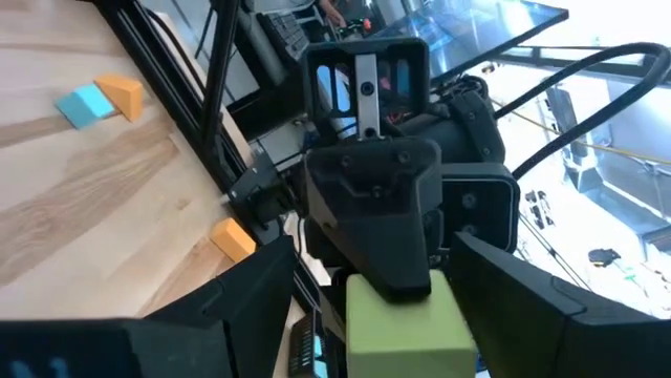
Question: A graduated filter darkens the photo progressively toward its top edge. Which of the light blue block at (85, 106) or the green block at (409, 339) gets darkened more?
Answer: the light blue block

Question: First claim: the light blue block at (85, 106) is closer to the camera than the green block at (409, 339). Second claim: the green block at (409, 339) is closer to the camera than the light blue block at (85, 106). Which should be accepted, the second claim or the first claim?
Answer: the second claim

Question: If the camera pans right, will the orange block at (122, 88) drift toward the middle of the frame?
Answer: no

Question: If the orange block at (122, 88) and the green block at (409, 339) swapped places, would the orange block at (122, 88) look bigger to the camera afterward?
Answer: yes

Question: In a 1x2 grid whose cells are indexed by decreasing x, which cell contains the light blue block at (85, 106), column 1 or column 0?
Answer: column 1

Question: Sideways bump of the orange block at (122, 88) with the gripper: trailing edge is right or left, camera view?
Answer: right

